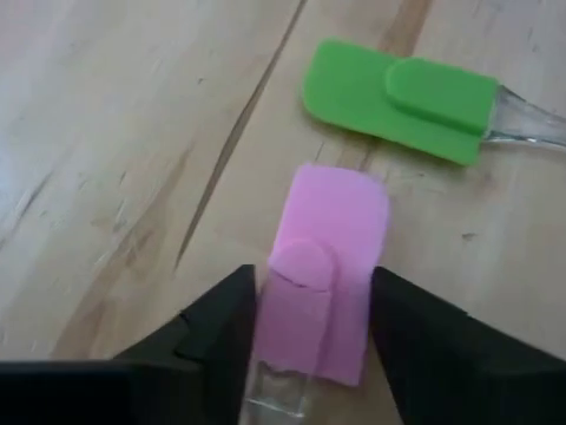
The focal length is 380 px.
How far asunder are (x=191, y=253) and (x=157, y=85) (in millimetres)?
58

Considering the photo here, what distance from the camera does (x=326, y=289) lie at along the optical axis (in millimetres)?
103

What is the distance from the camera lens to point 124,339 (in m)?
0.110

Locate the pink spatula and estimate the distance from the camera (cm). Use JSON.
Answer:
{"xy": [323, 266], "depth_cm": 10.5}

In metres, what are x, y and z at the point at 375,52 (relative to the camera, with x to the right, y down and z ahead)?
(0.029, -0.050, 0.121)

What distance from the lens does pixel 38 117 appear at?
5.03 inches

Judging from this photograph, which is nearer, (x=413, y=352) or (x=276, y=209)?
(x=413, y=352)

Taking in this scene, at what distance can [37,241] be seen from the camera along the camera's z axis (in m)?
0.118

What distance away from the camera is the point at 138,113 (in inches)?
4.93

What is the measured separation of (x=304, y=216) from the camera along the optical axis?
110 millimetres

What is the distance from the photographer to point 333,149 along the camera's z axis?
120 millimetres

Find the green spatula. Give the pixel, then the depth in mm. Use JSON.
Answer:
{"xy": [397, 98], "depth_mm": 115}

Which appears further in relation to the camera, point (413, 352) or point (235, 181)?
point (235, 181)

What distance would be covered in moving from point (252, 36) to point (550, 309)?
123mm

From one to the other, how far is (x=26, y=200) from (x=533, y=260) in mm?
156

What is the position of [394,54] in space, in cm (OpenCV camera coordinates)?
(3.6, -5.2, 12.5)

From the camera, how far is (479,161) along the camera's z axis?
0.383ft

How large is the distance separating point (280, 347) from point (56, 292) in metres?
0.070
